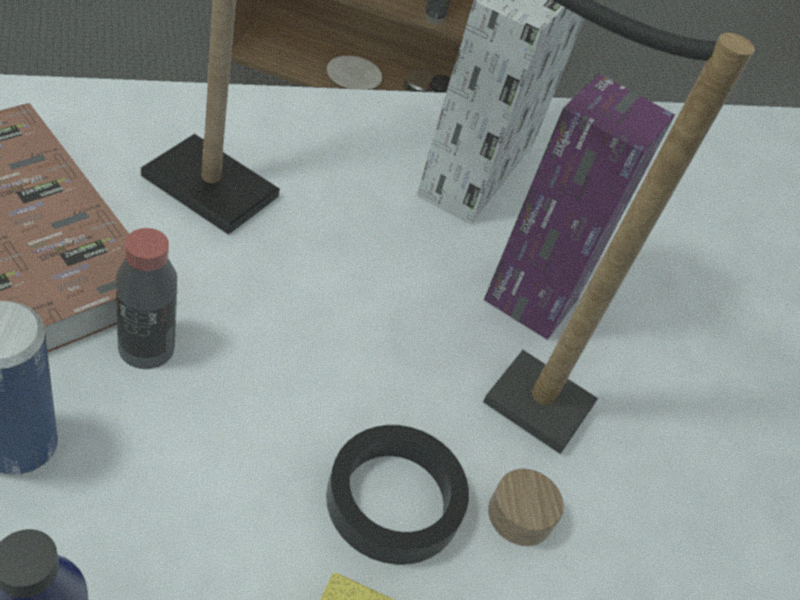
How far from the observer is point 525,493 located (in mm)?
709

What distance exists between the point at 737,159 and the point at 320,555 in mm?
707

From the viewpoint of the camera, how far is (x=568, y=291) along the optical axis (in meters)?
0.802

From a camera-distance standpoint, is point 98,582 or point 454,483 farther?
point 454,483

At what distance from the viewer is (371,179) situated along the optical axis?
0.943 m

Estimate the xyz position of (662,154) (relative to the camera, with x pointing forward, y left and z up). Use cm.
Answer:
(59.0, -16.4, 9.1)

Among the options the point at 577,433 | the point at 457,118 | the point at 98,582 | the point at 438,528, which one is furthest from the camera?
the point at 457,118

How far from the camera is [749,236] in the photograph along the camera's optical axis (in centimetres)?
100.8

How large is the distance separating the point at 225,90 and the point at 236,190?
0.106 meters

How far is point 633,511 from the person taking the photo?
749 millimetres

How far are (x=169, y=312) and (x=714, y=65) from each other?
41.5cm

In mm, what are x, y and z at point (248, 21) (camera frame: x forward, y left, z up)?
(2406, 386, 710)

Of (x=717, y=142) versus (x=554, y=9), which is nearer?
(x=554, y=9)

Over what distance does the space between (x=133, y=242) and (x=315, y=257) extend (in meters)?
0.223

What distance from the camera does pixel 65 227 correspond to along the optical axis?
2.550ft

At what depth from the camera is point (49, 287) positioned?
73.4cm

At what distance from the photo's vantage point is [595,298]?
0.684m

